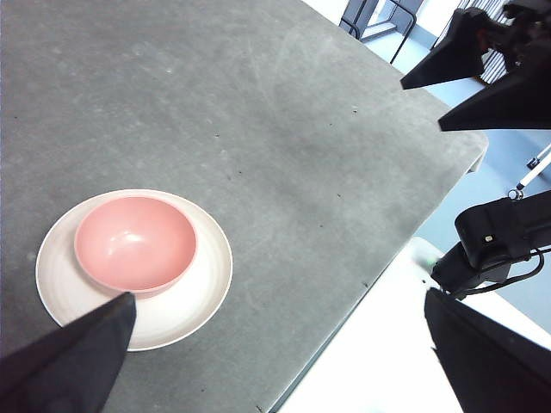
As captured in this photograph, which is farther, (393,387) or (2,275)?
(393,387)

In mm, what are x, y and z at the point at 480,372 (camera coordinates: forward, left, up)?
(93, -47, -39)

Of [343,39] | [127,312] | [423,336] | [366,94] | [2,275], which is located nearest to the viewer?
[127,312]

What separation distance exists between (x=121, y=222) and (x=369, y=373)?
1.126 feet

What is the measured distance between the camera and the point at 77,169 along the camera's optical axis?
20.30 inches

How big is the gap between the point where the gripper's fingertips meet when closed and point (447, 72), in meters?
0.314

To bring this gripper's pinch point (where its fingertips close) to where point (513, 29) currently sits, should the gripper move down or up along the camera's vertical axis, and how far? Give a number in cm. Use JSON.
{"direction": "up", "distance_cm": 16.9}

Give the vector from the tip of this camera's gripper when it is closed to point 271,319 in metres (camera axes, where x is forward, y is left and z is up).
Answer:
(0.343, 0.013, -0.105)

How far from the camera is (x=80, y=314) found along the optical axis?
39.9 centimetres

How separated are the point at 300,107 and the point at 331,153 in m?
0.129

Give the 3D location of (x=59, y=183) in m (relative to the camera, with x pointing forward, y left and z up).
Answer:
(0.495, 0.280, 0.030)

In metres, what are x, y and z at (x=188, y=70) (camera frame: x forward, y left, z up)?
(0.728, 0.174, 0.253)

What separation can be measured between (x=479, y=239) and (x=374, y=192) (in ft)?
0.697

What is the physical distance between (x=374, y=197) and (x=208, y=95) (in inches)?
13.48

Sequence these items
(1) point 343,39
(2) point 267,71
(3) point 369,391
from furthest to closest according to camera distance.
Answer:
(1) point 343,39 → (2) point 267,71 → (3) point 369,391

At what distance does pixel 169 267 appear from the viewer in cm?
45.9

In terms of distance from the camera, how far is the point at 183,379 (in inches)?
15.59

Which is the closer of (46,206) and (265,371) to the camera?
(265,371)

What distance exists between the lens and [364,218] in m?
0.626

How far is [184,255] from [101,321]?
367 millimetres

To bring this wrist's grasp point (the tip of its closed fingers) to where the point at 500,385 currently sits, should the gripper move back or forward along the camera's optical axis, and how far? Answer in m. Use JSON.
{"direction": "back", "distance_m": 0.037}

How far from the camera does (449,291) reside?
561 mm

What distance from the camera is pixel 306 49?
0.930m

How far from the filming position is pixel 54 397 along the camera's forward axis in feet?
0.281

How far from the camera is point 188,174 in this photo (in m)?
0.568

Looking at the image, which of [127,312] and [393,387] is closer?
[127,312]

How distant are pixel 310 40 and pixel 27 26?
23.41 inches
